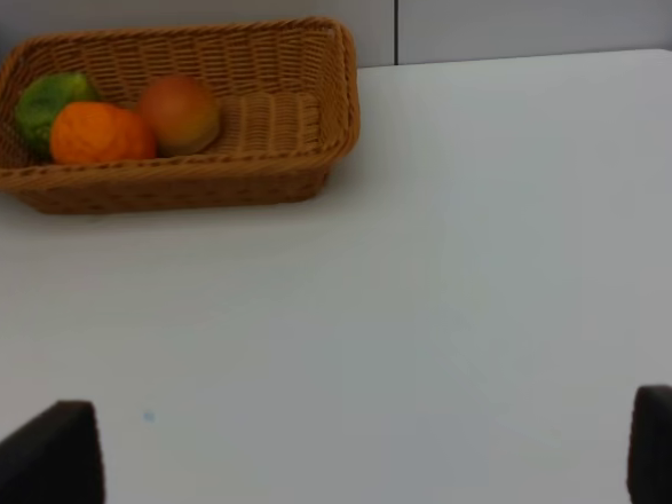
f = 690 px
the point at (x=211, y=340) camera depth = 46.0 centimeters
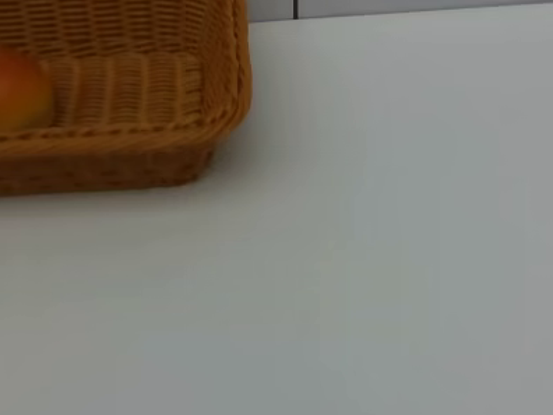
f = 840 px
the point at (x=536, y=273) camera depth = 48.4 centimeters
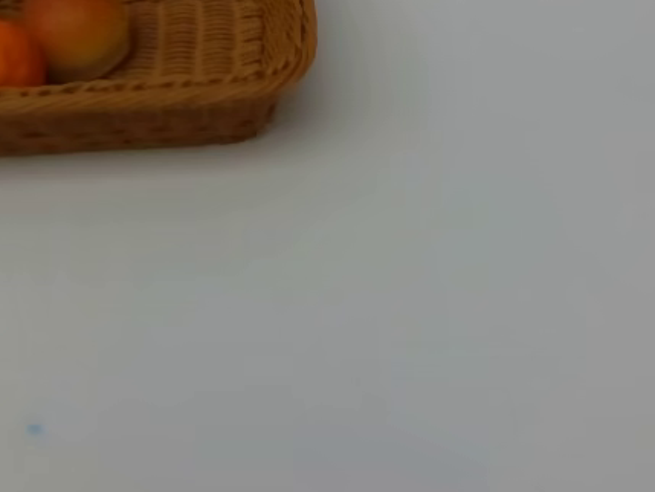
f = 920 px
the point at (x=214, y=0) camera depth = 62.7 centimeters
